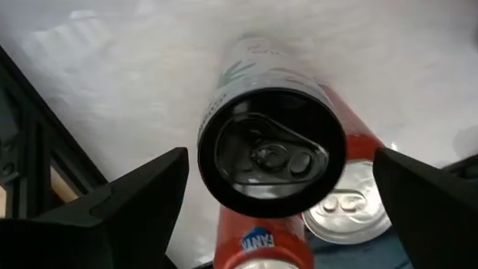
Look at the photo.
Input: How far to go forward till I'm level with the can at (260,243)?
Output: ~4.3 cm.
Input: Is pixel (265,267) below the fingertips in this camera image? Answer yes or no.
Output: Yes.
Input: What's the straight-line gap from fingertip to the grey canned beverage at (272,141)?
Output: ~0.8 cm.
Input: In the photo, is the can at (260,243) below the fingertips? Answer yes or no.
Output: Yes.
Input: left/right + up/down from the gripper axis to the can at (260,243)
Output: Left by 0.5 cm, down by 8.2 cm.
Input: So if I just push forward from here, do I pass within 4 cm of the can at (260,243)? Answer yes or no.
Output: No.
